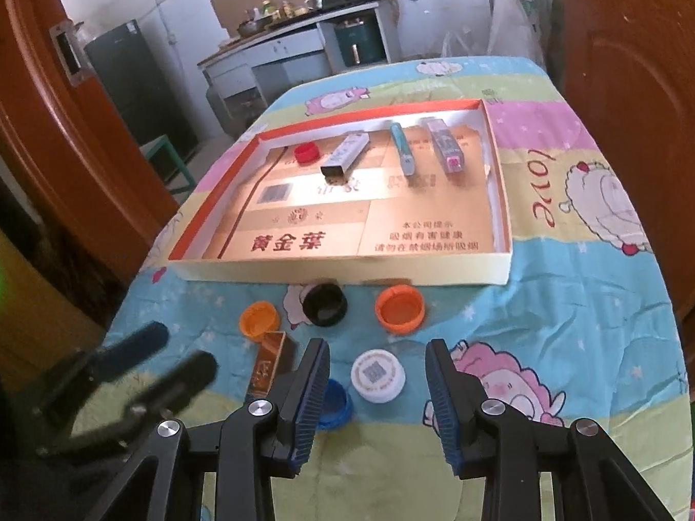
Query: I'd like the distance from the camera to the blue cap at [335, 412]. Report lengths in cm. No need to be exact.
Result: 16 centimetres
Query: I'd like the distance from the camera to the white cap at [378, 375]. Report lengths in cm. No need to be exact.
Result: 17 centimetres
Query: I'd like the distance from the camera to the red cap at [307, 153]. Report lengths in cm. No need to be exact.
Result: 35 centimetres
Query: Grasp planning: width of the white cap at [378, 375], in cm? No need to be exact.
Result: 3 centimetres
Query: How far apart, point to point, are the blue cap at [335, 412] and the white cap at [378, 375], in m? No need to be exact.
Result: 0.03 metres
